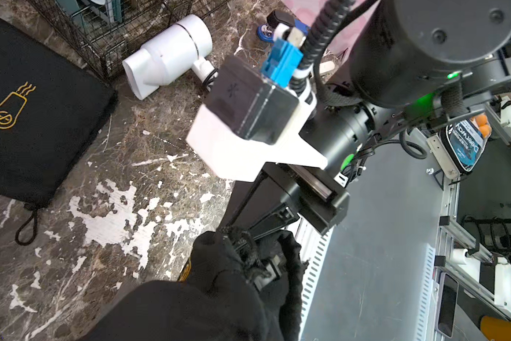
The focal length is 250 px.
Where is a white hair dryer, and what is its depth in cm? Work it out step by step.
Location: (176, 53)
Opposite edges: (131, 87), (211, 38)
Span in the image = √((211 − 131)² + (87 − 38)²) = 94 px
True span ≈ 16.4 cm
Depth = focal length × true span / span in the image = 250 × 16.4 / 94 = 43.6 cm
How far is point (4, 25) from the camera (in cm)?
34.8
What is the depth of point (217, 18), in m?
0.533
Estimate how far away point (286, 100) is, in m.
0.109
